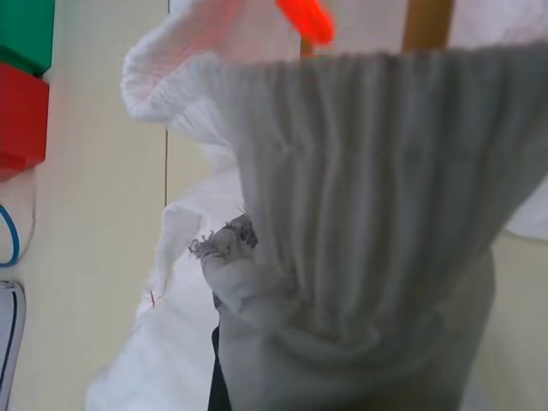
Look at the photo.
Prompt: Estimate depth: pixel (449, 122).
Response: 80 millimetres from the camera.

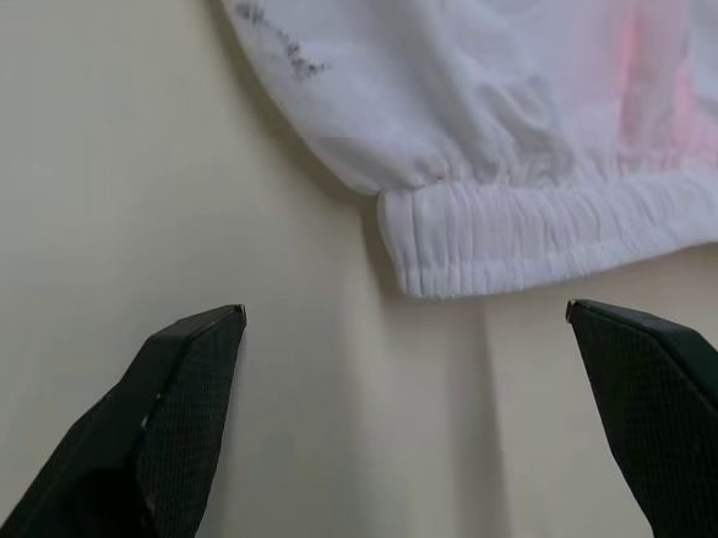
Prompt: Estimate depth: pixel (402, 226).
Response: 114 millimetres from the camera.

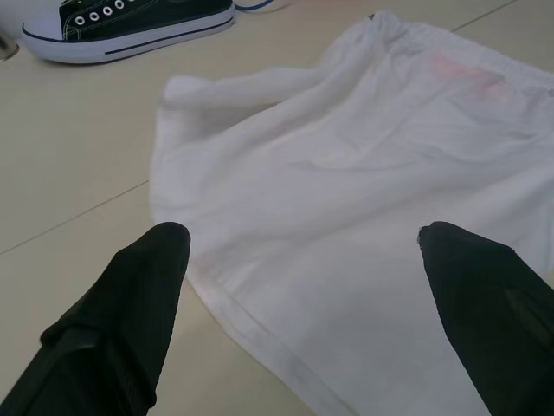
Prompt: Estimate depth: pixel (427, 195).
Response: 264 millimetres from the camera.

